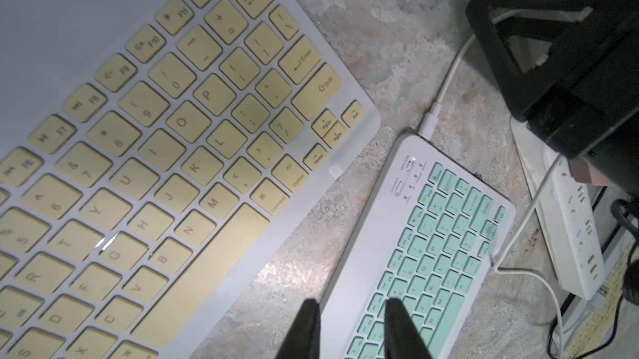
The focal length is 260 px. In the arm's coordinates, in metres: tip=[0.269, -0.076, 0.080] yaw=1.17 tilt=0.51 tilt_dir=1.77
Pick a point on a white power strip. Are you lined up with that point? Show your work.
White power strip: at (564, 206)
Spot straight below the gripper: (302, 230)
Gap right in the picture ≈ 0.233 m
Gap up in the picture ≈ -0.013 m, after correcting for the viewing angle (in raw pixels, the point is above the landing spot)
Picture right, in the arm's axes = (cos(yaw), sin(yaw)) = (cos(1.17), sin(1.17)) = (0.390, 0.921)
Picture up, in the arm's axes = (-sin(yaw), cos(yaw)) = (-0.921, 0.390)
Move = gap right × picture right + gap up × picture up = 0.233 × (0.390, 0.921) + (-0.013) × (-0.921, 0.390) = (0.103, 0.210) m
Goal = tip + move = (0.269, -0.076) + (0.103, 0.210) = (0.372, 0.134) m
Length of the move = √(0.103² + 0.210²) = 0.234 m
Lined up (within 0.02 m)? 0.234 ≥ 0.02, so no
